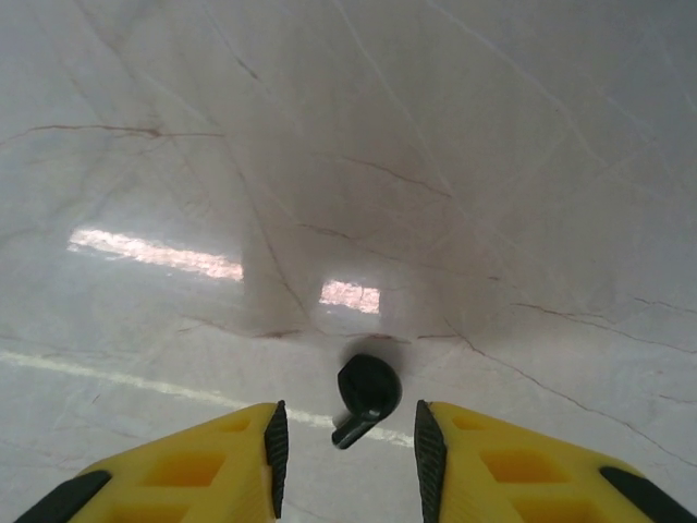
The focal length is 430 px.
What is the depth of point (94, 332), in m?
0.110
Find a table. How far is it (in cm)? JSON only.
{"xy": [490, 163], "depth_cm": 8.7}
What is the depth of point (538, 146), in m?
0.085
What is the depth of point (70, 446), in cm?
13.0
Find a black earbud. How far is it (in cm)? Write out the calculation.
Position in the image: (366, 394)
Endpoints: (341, 400), (397, 406)
Span in the image = sqrt((397 - 341)^2 + (406 - 400)^2) = 56 px
Physical span: about 1.4 cm
Distance from the camera = focal length * physical span / span in the image = 430 * 1.4 / 56 = 10.8 cm
